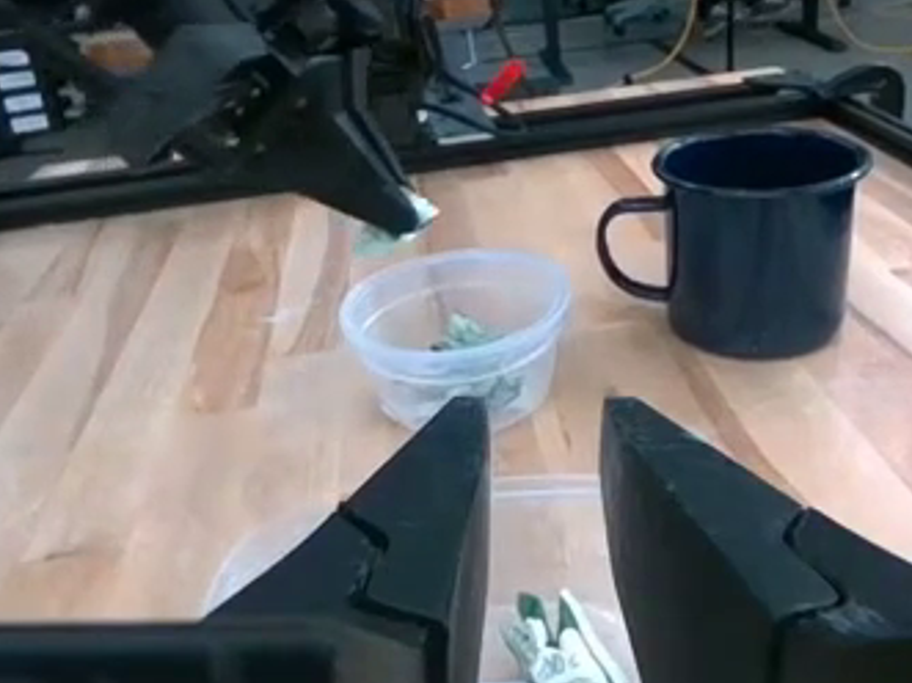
Operator: How much approach distance remains between the fingertips and the black mug at (772, 271) (cm)? Digits only.
Robot: 29.6
Operator: How far does the hand have to reach forward to get level with the handle at (637, 205) (cm)? Digits only.
Robot: 34.7
Operator: Does the end effector have to travel left to line up with the black mug at (772, 271)?
Robot: no
Operator: What's the horizontal offset of the handle at (637, 205) from the tool tip in this view (cm)?
Robot: 6.9 to the right
